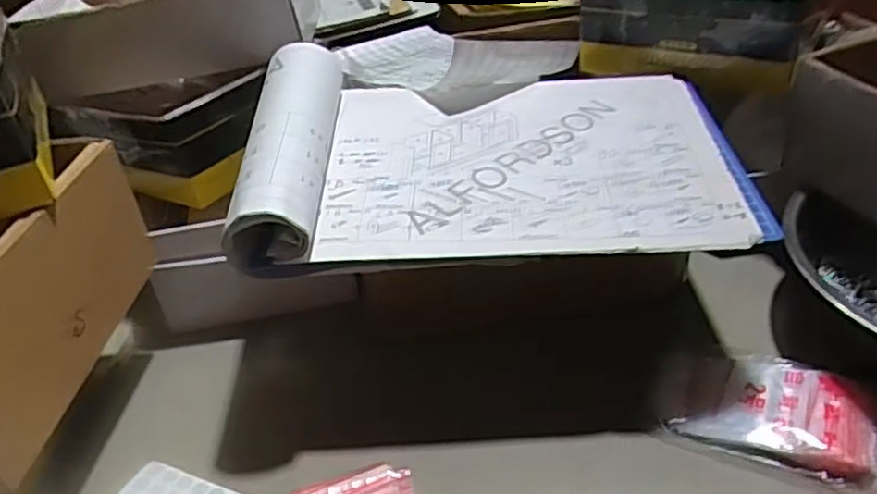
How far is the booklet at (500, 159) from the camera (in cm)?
48.2
